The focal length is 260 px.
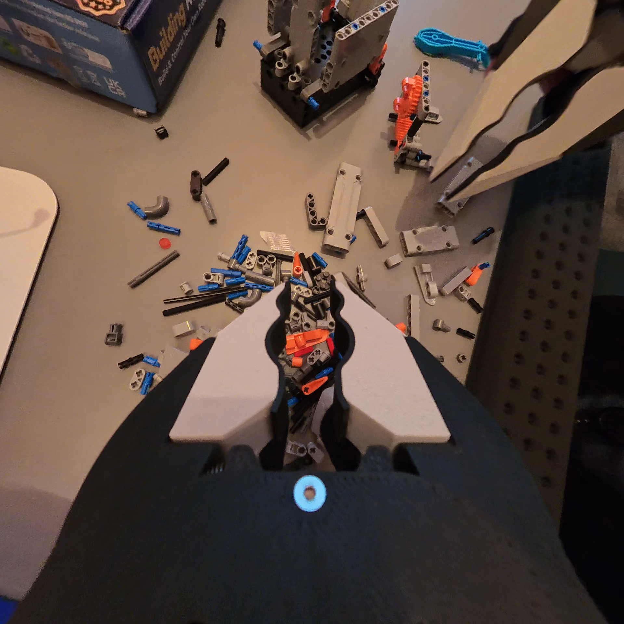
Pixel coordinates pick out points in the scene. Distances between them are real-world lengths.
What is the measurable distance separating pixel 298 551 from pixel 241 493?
0.014 meters

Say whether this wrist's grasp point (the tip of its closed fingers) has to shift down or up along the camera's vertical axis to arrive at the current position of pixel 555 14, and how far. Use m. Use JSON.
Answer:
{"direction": "up", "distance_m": 0.139}

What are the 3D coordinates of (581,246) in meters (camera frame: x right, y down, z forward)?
(0.273, -0.066, 0.265)

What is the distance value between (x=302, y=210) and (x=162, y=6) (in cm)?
17.1

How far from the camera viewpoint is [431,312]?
0.800 ft

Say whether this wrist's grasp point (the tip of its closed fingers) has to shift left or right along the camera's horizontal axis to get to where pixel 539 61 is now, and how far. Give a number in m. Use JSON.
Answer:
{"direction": "right", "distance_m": 0.126}

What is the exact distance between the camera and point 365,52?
8.58 inches

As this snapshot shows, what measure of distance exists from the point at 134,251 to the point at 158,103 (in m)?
0.129

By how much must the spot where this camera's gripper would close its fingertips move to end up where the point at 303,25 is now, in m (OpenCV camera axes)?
(-0.006, -0.201, 0.046)

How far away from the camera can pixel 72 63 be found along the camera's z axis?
199 mm

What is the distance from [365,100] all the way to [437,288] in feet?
0.684

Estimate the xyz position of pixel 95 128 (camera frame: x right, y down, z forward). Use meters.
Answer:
(-0.179, -0.152, 0.216)

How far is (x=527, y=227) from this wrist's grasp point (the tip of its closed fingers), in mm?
248

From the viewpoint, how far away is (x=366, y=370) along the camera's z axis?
0.264ft

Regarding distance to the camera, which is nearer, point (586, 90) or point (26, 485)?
point (586, 90)

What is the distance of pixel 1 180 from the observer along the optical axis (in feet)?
0.636

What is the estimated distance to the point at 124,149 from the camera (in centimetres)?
21.8

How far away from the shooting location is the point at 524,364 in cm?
22.8

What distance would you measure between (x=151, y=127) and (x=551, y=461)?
0.439 meters

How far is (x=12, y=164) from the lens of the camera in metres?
0.200

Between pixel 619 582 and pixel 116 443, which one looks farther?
pixel 619 582

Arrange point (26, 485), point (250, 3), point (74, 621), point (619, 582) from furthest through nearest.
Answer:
point (250, 3) > point (619, 582) > point (26, 485) > point (74, 621)

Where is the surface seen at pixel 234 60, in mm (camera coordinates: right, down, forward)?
(-75, -242, 252)

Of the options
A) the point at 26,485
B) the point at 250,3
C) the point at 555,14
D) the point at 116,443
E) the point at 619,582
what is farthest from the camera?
the point at 250,3

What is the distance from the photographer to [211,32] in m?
0.252

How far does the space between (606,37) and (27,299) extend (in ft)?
1.275
